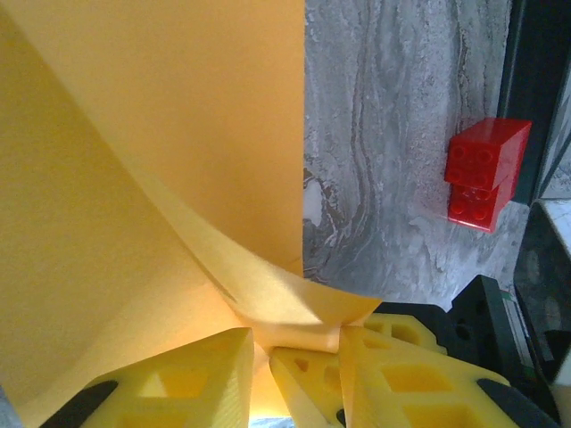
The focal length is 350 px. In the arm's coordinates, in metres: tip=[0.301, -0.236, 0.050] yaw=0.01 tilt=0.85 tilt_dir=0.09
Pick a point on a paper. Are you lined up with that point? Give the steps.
Paper: pixel (178, 134)
Where the gripper would land, going straight down: (235, 308)
Error right in the picture ≈ -0.007 m
Error up in the picture ≈ 0.054 m
Picture right, in the arm's axes = (cos(yaw), sin(yaw)) = (cos(0.01), sin(0.01)) = (1.000, 0.010)
Picture up, in the arm's axes = (-sin(yaw), cos(yaw)) = (-0.010, 1.000)
Move = error right × picture right + error up × picture up = -0.007 × (1.000, 0.010) + 0.054 × (-0.010, 1.000) = (-0.008, 0.054) m
New position = tip + move = (0.301, -0.236) + (-0.008, 0.054) = (0.293, -0.182) m
Length of the move = √((-0.008)² + 0.054²) = 0.055 m
Lined up (within 0.02 m)? 0.055 ≥ 0.02, so no
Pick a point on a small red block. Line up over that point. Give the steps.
Small red block: pixel (482, 174)
Where the gripper would land, going straight down: (235, 308)
Error right in the picture ≈ 0.193 m
Error up in the picture ≈ 0.005 m
Picture right, in the arm's axes = (cos(yaw), sin(yaw)) = (cos(0.01), sin(0.01)) = (1.000, 0.010)
Picture up, in the arm's axes = (-sin(yaw), cos(yaw)) = (-0.010, 1.000)
Move = error right × picture right + error up × picture up = 0.193 × (1.000, 0.010) + 0.005 × (-0.010, 1.000) = (0.193, 0.007) m
New position = tip + move = (0.301, -0.236) + (0.193, 0.007) = (0.494, -0.229) m
Length of the move = √(0.193² + 0.007²) = 0.193 m
Lined up already (within 0.02 m)? 0.193 ≥ 0.02, so no
